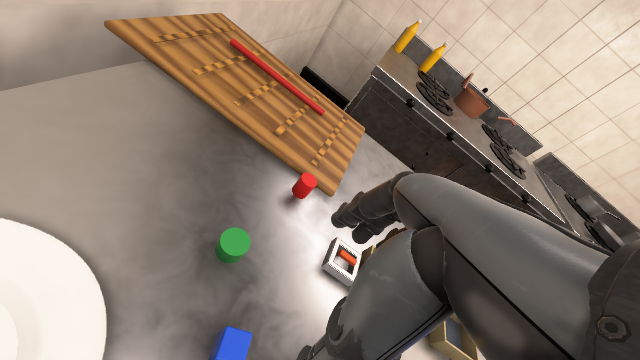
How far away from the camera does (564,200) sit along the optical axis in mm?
2064

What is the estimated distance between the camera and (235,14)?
3.688 feet

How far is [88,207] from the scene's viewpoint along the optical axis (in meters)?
0.32

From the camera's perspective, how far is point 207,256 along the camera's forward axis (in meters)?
0.36

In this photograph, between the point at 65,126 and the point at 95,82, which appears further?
the point at 95,82

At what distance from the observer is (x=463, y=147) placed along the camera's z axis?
157.4 cm

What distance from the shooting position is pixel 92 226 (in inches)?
12.21

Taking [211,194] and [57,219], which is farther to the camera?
[211,194]

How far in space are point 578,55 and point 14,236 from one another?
3244mm

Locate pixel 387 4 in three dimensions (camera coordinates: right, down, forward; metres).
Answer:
(0.624, -1.623, 2.291)

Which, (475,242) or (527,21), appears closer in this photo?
(475,242)

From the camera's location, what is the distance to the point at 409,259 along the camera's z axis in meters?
0.08

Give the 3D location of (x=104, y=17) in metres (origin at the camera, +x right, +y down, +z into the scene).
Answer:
(-0.571, -0.430, 0.656)

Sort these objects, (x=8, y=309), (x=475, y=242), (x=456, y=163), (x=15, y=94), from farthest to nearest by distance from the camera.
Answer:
1. (x=456, y=163)
2. (x=15, y=94)
3. (x=8, y=309)
4. (x=475, y=242)

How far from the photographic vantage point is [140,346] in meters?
0.27

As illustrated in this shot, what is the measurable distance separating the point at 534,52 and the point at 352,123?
237.6 cm

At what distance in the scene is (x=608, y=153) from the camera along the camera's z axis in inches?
93.14

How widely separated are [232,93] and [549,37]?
2.76 meters

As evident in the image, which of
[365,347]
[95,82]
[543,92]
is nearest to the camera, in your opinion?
[365,347]

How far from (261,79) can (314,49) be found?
7.661ft

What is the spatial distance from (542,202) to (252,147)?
1947 mm

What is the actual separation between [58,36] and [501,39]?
112.30 inches

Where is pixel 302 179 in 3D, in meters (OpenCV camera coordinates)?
(-0.035, -0.001, 0.492)
